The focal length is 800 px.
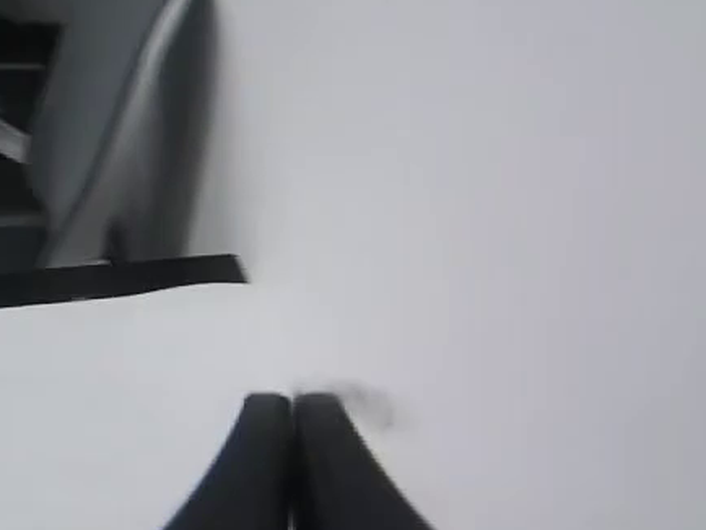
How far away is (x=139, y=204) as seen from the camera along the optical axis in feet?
3.154

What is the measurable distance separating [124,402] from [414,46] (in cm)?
36.2

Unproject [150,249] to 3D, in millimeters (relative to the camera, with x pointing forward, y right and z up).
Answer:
(1012, -262, 20)

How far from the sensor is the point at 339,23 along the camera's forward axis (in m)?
0.595

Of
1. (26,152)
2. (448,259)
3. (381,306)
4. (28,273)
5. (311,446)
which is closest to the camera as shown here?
(311,446)

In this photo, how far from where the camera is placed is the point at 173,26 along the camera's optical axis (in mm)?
841

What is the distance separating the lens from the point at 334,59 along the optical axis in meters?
0.603

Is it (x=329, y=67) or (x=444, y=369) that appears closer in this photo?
(x=444, y=369)

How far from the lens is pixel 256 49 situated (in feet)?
2.368

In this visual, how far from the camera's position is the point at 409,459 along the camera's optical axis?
52.4 cm

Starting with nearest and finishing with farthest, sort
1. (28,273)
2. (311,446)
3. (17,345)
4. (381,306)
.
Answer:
(311,446)
(381,306)
(17,345)
(28,273)

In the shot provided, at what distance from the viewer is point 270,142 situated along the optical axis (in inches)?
27.54

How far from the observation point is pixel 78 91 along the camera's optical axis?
39.06 inches

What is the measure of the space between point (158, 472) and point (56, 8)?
45.16 inches

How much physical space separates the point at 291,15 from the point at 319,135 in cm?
11.7

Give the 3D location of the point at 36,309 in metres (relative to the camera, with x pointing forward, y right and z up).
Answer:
(0.713, -0.289, -0.041)

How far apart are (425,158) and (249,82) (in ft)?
0.947

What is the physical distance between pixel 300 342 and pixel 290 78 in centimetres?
22.1

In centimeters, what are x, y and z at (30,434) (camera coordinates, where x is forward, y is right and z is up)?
(59.3, -24.4, -12.8)

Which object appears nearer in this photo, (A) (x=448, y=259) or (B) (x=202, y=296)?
(A) (x=448, y=259)

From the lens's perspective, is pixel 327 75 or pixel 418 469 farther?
pixel 327 75

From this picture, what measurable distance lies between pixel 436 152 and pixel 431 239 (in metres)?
0.055

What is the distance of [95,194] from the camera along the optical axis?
0.900m
